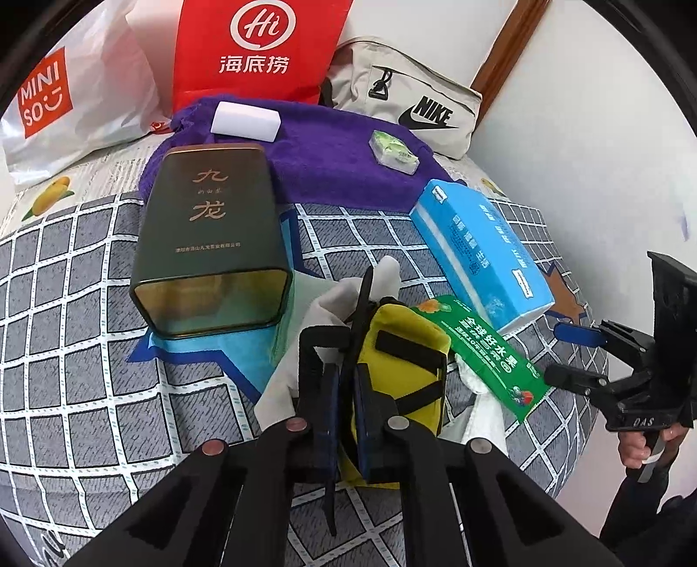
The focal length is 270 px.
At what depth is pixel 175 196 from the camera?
11.5cm

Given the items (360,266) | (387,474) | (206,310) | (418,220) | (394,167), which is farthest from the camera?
(394,167)

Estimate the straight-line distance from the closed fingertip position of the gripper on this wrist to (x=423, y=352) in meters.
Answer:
0.049

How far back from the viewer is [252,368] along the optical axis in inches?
5.76

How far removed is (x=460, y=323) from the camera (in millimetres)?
195

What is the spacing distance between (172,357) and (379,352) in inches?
4.70

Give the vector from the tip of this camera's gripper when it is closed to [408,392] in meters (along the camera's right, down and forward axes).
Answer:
(0.035, 0.013, 0.005)

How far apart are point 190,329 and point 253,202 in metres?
0.080

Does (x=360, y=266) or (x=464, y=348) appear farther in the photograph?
(x=360, y=266)

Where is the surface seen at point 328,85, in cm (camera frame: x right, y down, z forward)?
(-2.6, -35.7, 33.2)

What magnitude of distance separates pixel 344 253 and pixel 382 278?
63mm

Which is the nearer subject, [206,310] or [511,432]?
[206,310]

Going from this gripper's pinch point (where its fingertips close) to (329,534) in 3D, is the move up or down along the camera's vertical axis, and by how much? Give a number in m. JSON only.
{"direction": "down", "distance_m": 0.089}

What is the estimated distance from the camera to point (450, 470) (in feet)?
0.209

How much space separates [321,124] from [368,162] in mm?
106

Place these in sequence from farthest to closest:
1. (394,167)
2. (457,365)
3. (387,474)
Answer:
(394,167)
(457,365)
(387,474)

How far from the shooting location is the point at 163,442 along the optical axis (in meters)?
0.101

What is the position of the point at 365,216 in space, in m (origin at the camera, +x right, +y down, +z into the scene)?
(0.020, -0.084, 0.249)

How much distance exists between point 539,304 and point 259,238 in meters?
0.216

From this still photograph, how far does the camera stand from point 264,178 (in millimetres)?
145

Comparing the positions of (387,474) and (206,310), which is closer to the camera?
(387,474)

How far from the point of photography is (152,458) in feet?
0.311

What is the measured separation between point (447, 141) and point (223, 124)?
1.331ft

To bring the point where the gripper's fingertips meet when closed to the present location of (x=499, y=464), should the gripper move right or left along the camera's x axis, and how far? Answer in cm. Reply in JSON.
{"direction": "right", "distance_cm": 4.4}

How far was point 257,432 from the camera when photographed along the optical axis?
0.411ft

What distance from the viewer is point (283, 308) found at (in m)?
0.153

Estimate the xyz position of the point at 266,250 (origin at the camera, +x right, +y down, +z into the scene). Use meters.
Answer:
(-0.035, -0.024, 0.118)
